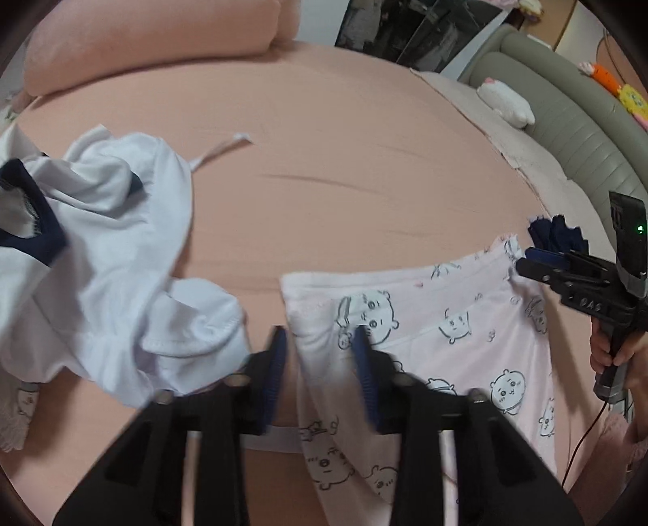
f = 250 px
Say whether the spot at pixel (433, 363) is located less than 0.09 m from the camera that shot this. no
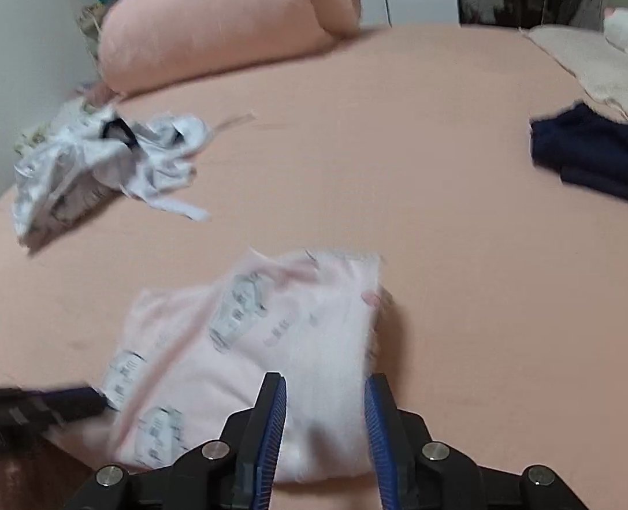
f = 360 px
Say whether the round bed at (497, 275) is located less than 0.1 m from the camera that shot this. no
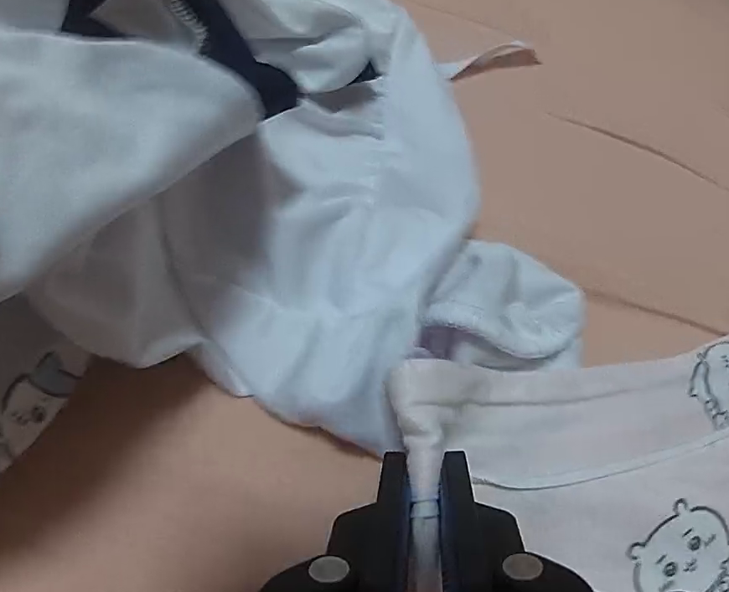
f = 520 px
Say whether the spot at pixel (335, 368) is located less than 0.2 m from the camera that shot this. yes
